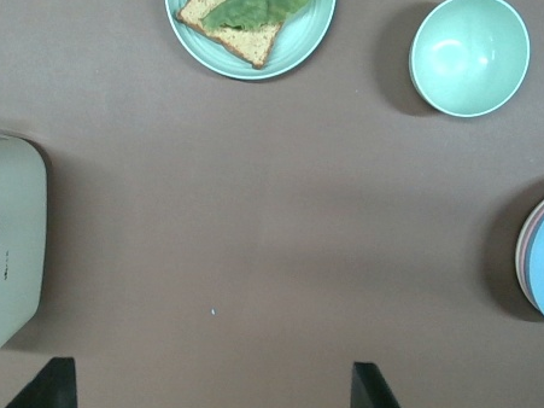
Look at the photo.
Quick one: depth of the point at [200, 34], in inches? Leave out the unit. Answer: 21.9
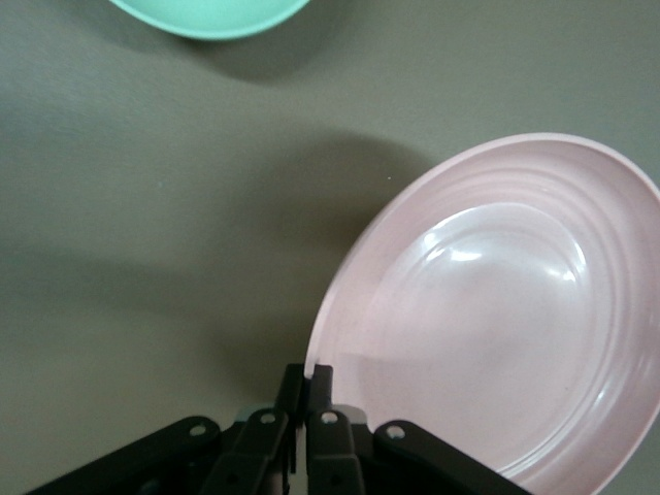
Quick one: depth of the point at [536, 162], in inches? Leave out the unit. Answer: 6.0
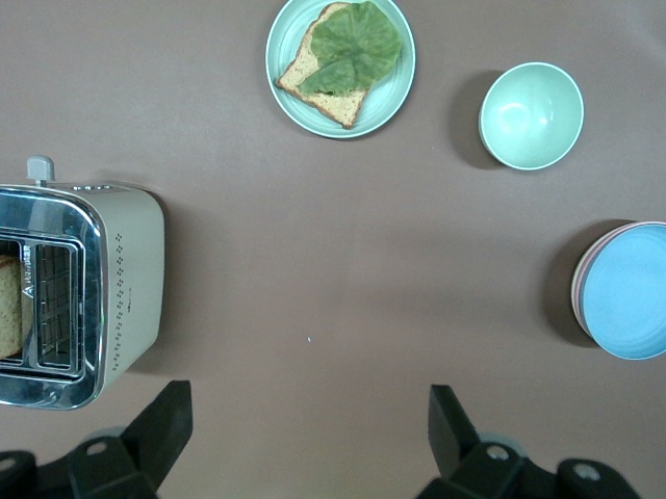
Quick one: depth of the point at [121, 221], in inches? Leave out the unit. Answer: 18.0
